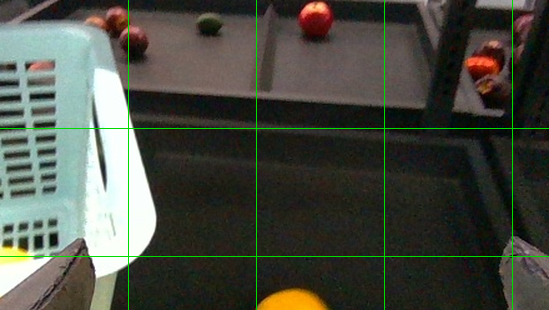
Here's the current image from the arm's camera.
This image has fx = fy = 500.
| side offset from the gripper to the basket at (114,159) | left by 9 centimeters |
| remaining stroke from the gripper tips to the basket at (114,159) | 18 centimeters |
